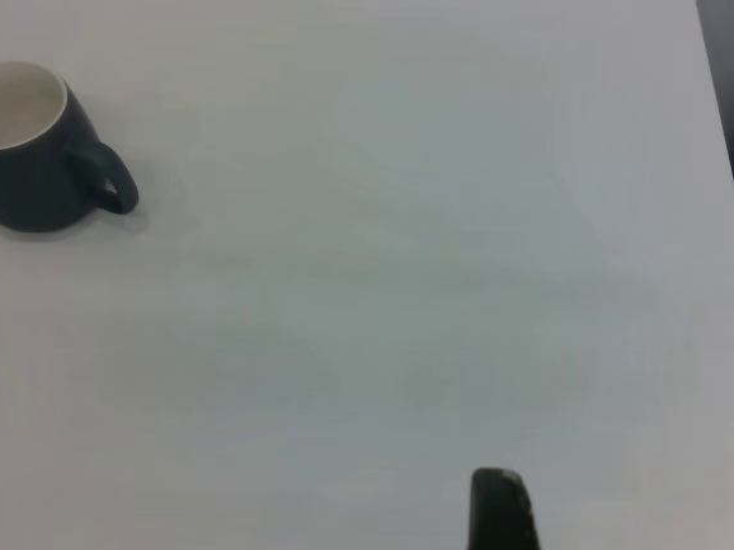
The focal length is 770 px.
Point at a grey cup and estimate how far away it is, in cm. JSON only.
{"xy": [29, 154], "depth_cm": 49.0}
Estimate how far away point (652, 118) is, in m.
0.62
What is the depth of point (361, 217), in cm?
57.0
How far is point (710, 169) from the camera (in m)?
0.59
